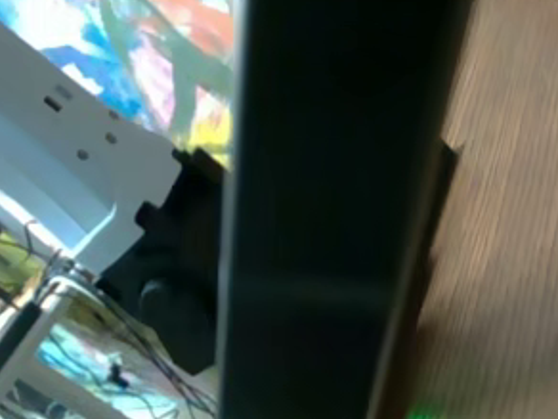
The camera is separated from the point at (205, 234) by 30.7 cm.
The distance from the point at (205, 234) to the point at (144, 119) is 97.1 cm.
Of the pair the point at (297, 416) and the point at (467, 117), the one farther out is the point at (467, 117).
Out of the point at (121, 176) and the point at (551, 211), closest to the camera is the point at (121, 176).
Comparing the point at (413, 375) with the point at (144, 119), the object at greater depth is the point at (144, 119).
